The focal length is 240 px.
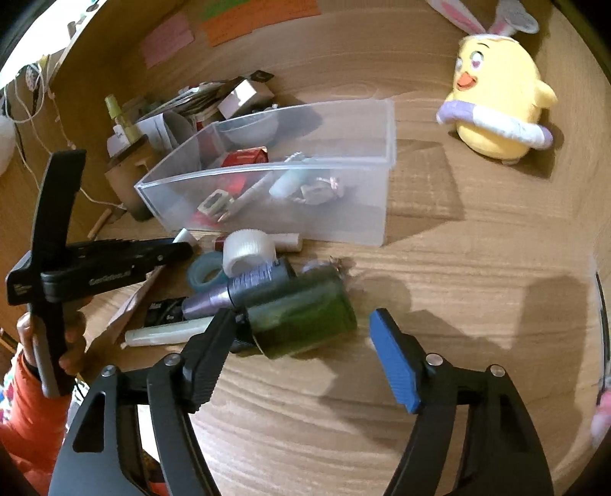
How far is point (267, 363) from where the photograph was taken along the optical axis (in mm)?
135

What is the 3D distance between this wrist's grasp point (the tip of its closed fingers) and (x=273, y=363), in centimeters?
3.7

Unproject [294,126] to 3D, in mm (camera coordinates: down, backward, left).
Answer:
(-161, -269, 8)

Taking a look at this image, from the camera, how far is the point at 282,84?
1.110ft

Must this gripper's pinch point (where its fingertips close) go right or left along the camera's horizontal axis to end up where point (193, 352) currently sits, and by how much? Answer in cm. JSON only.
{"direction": "left", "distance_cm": 4.0}

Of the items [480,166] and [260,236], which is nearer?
[260,236]

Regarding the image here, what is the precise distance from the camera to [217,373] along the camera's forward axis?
80 mm

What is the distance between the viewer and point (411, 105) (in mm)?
307

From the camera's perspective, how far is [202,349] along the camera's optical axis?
0.252ft

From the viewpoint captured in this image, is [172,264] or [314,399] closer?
[314,399]

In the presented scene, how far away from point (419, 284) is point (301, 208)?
10.0 centimetres

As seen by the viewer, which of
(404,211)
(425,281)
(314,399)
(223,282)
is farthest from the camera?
(404,211)

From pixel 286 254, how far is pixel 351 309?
89 millimetres

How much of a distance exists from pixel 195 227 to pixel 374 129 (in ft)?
0.766

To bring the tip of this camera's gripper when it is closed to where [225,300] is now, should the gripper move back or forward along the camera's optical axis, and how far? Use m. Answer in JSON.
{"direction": "forward", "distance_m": 0.021}

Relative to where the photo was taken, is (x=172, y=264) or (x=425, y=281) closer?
(x=425, y=281)

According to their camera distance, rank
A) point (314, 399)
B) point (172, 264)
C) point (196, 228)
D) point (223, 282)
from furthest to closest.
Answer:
point (196, 228) → point (172, 264) → point (223, 282) → point (314, 399)

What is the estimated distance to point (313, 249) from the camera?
7.46 inches

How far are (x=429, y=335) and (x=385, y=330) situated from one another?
5.4 cm

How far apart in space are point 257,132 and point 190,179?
0.517ft

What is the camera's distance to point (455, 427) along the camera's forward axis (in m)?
0.079

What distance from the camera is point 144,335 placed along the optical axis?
0.494 feet

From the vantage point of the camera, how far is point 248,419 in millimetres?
112

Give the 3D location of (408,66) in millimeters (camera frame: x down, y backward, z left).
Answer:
(-294, -255, -170)

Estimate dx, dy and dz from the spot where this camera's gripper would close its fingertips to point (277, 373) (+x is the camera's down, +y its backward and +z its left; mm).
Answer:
(37, 0, 15)

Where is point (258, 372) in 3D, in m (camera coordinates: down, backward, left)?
(0.074, -0.132, 0.026)

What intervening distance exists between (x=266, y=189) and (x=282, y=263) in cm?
5.5
